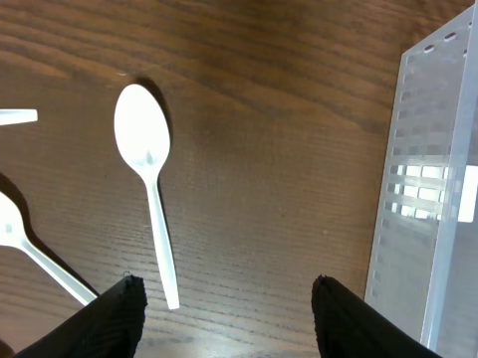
> Would turning the camera right reduce the error in centring the container at x=469, y=253?
1. yes
2. no
1.
> Suppose the wrist-camera picture is spun 180 degrees. Of the spoon at x=141, y=134 or the handle at x=157, y=220, which ends up closer to the image's top?
1. the spoon
2. the handle
2.
> With the camera's rightward direction counted as positive, is the sideways correction the gripper needs to line up with the handle at x=157, y=220 positive or negative?
1. negative
2. positive
1.
> Would turning the camera right swing it toward or away from the container at x=469, y=253?
1. toward
2. away from
1.
